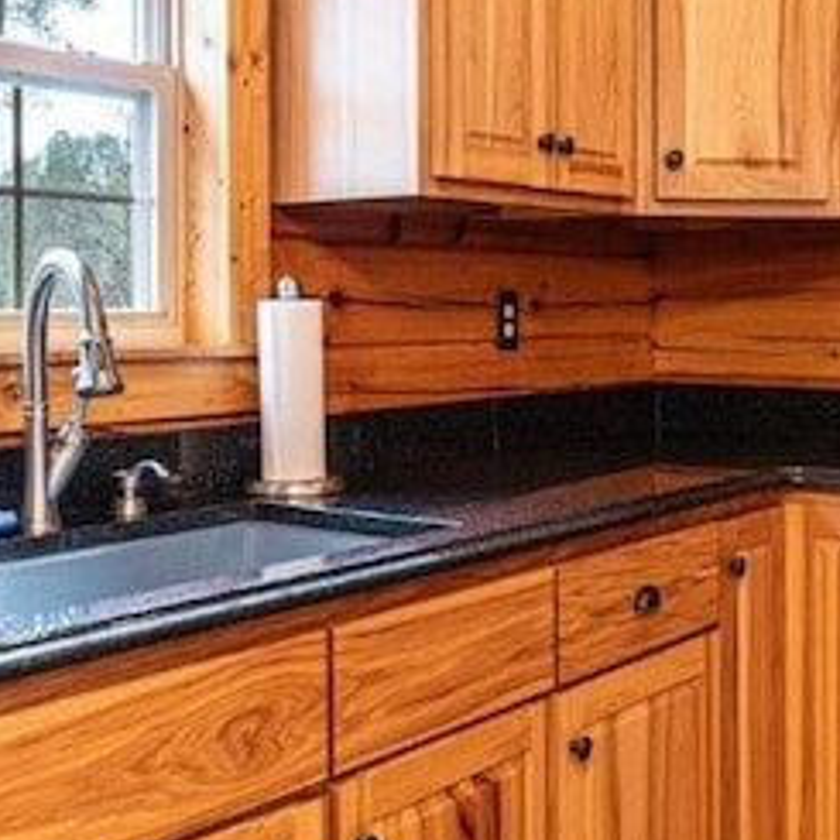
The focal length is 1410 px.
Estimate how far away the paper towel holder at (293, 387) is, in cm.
217.6
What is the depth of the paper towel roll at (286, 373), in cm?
217.6
